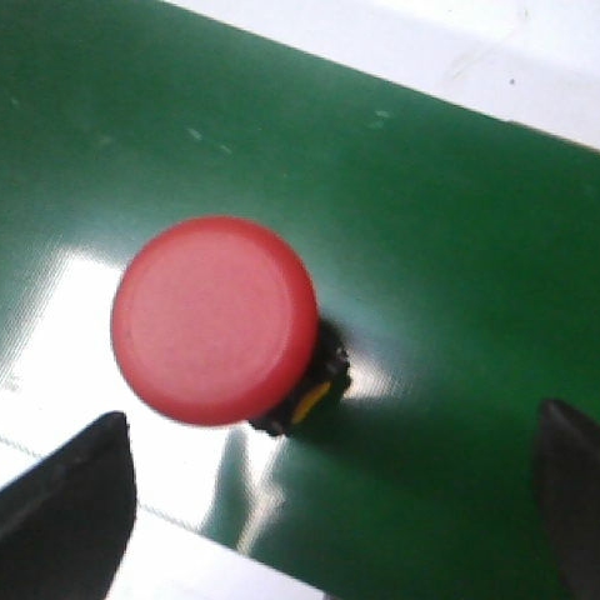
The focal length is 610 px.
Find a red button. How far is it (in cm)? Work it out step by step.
Pixel: (215, 311)
Edge pixels: (215, 216), (215, 424)
Span in the image = 424 - 216 = 208 px
Real span ≈ 3.7 cm
Distance from the camera = focal length * real span / span in the image = 610 * 3.7 / 208 = 10.9 cm
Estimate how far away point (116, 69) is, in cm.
20.6
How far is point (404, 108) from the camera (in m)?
0.197
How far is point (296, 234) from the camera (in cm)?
19.1
